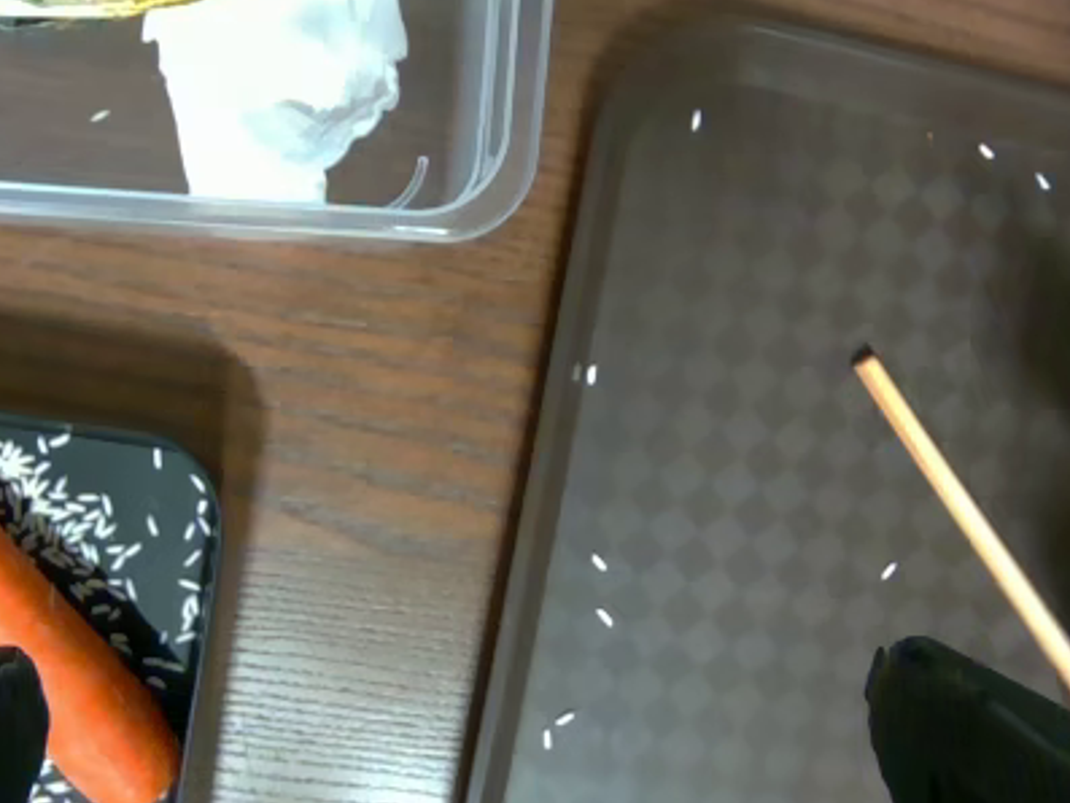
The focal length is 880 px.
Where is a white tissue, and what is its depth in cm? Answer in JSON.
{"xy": [281, 52], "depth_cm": 24.7}
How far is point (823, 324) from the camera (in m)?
0.29
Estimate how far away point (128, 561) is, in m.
0.27
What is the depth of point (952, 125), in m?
0.29
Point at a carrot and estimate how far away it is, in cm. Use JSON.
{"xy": [109, 742], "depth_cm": 24.6}
